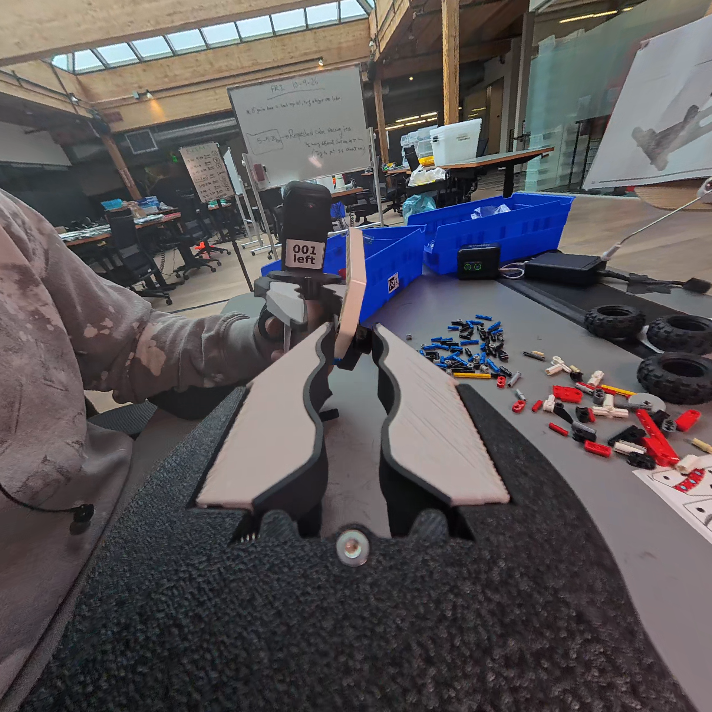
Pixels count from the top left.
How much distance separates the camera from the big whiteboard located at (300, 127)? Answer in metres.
2.106 m or so.
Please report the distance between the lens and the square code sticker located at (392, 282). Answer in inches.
22.6 in from the camera.
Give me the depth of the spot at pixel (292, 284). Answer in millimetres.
Close to 261 mm.
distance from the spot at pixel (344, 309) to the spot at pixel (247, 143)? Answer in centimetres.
That's roughly 256.1 cm.
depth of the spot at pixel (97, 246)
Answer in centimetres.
About 281.5 cm from the camera.
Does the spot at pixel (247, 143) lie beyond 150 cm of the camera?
Yes
